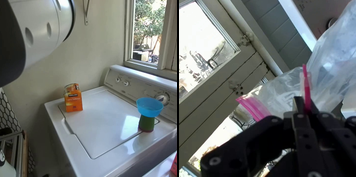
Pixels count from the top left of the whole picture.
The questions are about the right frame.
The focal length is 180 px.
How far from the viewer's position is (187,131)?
0.54m

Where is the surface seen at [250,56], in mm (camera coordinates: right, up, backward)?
(-66, 126, -721)

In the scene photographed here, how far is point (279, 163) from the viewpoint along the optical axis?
86 millimetres

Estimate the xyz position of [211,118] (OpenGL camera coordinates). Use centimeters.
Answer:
(-18.3, -9.9, -59.4)

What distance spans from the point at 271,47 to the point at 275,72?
10.5cm

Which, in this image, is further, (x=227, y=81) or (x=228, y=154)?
(x=227, y=81)

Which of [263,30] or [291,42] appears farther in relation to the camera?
[291,42]

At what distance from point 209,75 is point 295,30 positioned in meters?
0.48

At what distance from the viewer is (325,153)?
9.1cm

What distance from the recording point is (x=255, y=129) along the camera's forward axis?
0.361ft

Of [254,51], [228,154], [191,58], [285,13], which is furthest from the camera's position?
[285,13]

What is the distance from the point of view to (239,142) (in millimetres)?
98

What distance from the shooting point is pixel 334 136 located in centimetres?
9.7

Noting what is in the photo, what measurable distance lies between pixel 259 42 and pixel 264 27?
0.10 m

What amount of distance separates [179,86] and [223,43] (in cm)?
24.1

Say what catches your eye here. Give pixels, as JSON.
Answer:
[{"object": "bag", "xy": [345, 49]}]

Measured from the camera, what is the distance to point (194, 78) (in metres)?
0.63

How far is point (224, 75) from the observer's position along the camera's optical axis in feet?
2.11
